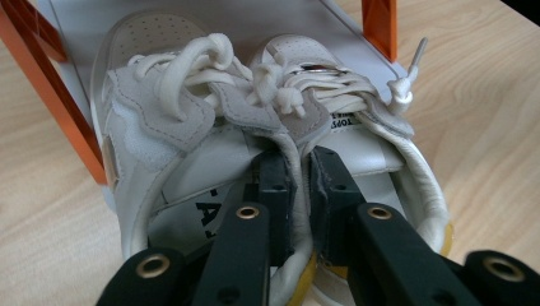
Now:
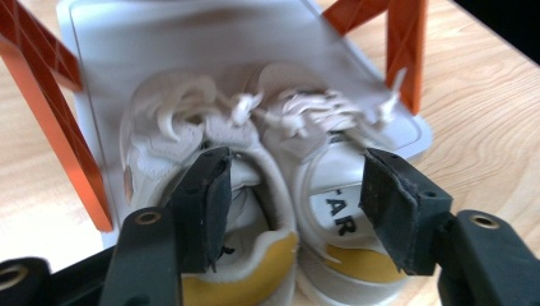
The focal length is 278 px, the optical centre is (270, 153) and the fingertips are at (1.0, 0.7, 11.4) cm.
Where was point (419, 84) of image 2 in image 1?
[396, 34]
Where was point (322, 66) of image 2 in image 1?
[302, 23]
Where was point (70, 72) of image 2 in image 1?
[53, 41]
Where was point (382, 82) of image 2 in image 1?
[361, 34]
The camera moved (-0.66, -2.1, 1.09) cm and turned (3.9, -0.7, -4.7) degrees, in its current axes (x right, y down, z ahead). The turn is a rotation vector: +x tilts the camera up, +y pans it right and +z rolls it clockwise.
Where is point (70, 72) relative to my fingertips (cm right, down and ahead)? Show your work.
Match in image 1: (53, 41)
Lens distortion: small
Without the rotation = (53, 41) rotated by (-3.9, 0.7, 4.7) degrees = (73, 47)
Shift in y = 47 - 72 = -25 px
Pixels from centre = 47 - 153 = -106 px
Depth = (focal length · move down - pixels from centre · move ahead) / shift = (278 · (-2.1) - (-106) · 1.09) / (-25) = (-583.8 - (-115.54)) / (-25) = -468.26 / (-25) = 18.7 cm
Right of the camera ≈ -13.6 cm
Down from the camera ≈ -5.5 cm
Offset = (right, down, depth) - fingertips = (-13.6, -5.5, 18.7) - (1.0, 0.7, 11.4) = (-14.6, -6.2, 7.3) cm
Would the fingertips close on that exact spot? no
